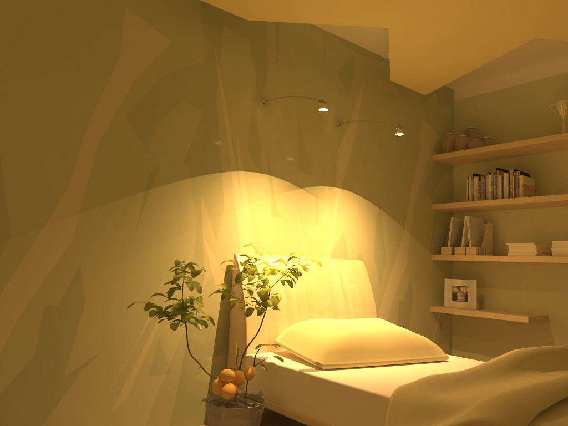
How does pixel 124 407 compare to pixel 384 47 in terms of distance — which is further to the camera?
pixel 384 47

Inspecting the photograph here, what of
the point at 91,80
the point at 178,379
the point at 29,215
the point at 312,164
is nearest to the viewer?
the point at 29,215

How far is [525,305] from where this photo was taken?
357 cm

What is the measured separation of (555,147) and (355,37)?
5.20 ft

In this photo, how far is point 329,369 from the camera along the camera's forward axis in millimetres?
2206

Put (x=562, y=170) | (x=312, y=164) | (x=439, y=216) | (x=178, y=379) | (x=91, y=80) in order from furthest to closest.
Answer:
(x=439, y=216) → (x=562, y=170) → (x=312, y=164) → (x=178, y=379) → (x=91, y=80)

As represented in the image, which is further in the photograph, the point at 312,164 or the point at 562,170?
the point at 562,170

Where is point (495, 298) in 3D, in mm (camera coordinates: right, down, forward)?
(1611, 652, 3745)

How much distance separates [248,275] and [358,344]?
616mm

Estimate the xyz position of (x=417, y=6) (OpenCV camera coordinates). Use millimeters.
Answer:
(667, -1031, 2461)

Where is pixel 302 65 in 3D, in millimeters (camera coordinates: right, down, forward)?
(118, -933, 3115)

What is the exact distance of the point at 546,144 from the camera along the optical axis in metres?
3.34

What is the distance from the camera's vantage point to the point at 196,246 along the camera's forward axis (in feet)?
8.43

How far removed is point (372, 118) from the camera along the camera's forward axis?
3.52 m

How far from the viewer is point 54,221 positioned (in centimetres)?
214

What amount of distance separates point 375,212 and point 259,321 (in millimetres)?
1326

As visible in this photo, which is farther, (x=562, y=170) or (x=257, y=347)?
(x=562, y=170)

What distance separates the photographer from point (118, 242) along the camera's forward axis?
2312 mm

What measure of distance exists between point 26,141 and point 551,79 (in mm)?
3462

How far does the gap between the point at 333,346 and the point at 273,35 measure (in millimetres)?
1862

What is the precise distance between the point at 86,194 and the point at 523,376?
2046 mm

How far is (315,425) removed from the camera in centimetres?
203

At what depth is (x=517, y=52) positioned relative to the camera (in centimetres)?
346
